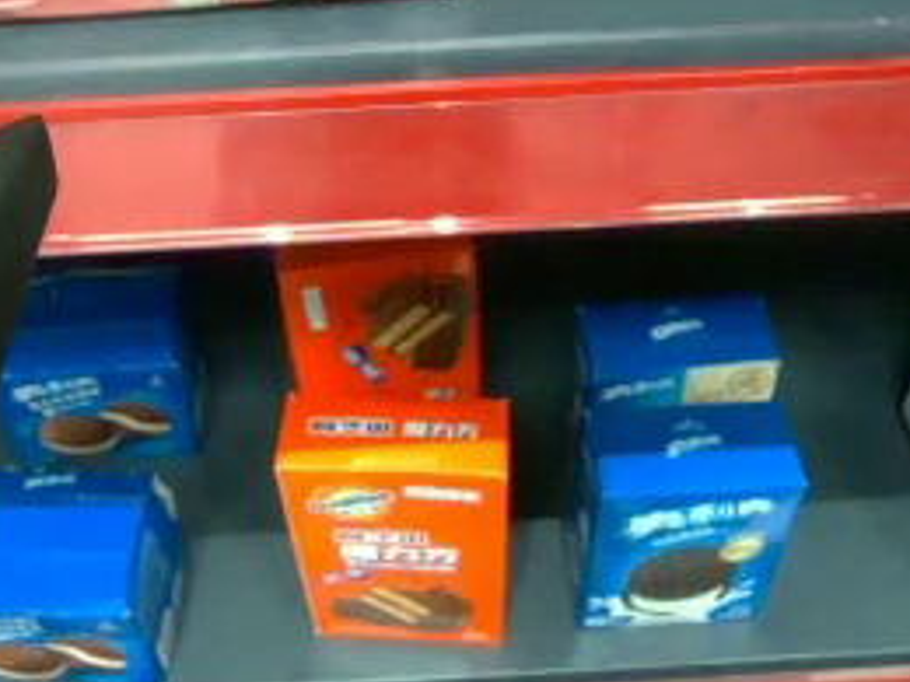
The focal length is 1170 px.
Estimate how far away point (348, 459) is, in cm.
49.9
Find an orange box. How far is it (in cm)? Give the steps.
Pixel: (386, 466)
Endpoints: (289, 515), (506, 522)
Span in pixels = √((506 - 289)² + (522 - 515)²) = 217 px
Actual span ≈ 9.8 cm
Distance from the camera = focal length × actual span / span in pixels = 1170 × 9.8 / 217 = 52.8 cm
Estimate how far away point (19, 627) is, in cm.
56.4
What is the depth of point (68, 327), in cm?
66.6
